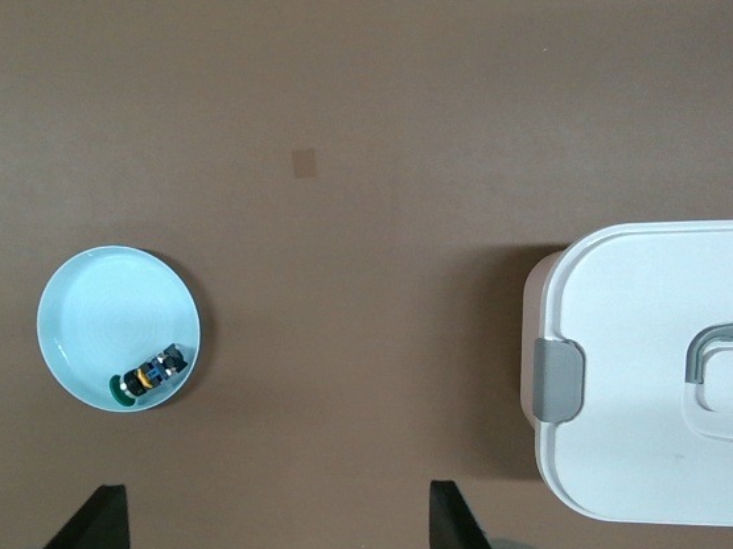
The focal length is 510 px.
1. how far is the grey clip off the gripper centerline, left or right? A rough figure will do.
8 inches right.
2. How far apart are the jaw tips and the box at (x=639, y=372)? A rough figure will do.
Close to 13 inches.
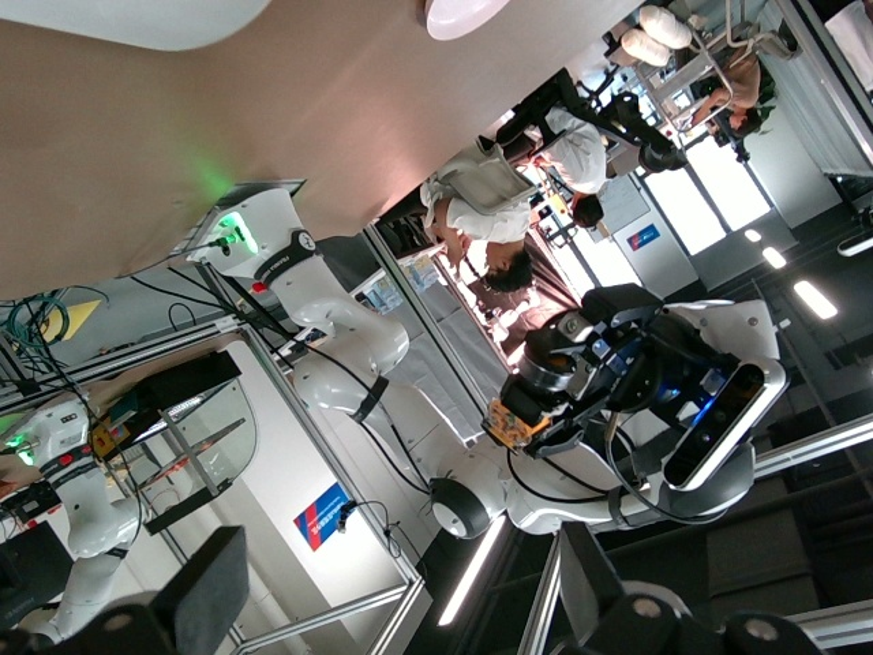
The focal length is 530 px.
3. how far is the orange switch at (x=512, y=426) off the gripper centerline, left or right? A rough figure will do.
3 inches right.
